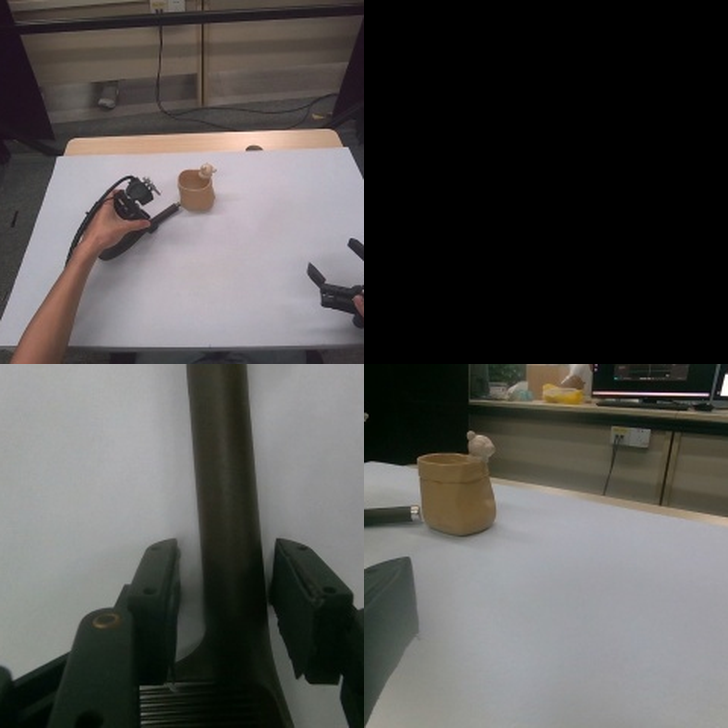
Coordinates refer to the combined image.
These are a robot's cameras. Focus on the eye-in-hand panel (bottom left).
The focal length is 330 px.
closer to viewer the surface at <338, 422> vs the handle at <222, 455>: the handle at <222, 455>
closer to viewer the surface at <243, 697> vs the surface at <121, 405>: the surface at <243, 697>
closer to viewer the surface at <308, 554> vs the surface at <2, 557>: the surface at <308, 554>
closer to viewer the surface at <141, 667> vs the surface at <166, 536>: the surface at <141, 667>
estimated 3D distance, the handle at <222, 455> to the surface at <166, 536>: 36 millimetres
